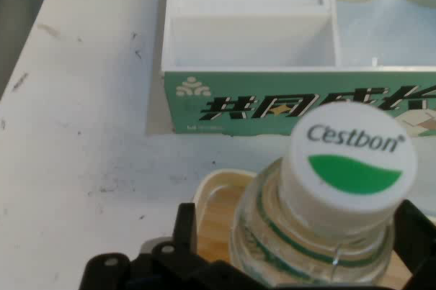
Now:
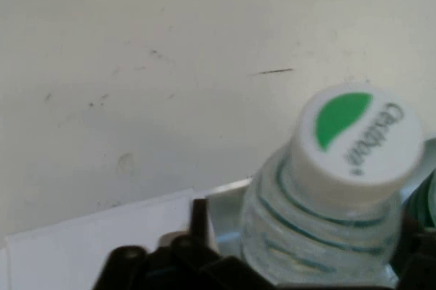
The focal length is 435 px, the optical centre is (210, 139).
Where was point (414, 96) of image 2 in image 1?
out of view
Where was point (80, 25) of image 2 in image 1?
out of view
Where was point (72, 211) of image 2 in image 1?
out of view
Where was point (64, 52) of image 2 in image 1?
out of view
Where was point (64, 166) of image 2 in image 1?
out of view
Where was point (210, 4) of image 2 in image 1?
out of view
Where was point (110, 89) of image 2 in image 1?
out of view
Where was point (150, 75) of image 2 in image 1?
out of view
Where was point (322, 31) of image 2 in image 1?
out of view
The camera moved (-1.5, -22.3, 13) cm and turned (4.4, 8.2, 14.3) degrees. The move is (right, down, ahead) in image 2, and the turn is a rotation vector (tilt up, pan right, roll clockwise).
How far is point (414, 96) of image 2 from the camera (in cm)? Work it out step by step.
Match in image 1: out of view, so can't triangulate
Depth by eye ≈ 34.8 cm
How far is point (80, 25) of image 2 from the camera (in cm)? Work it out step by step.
Match in image 1: out of view, so can't triangulate
Depth by eye ≈ 40.8 cm
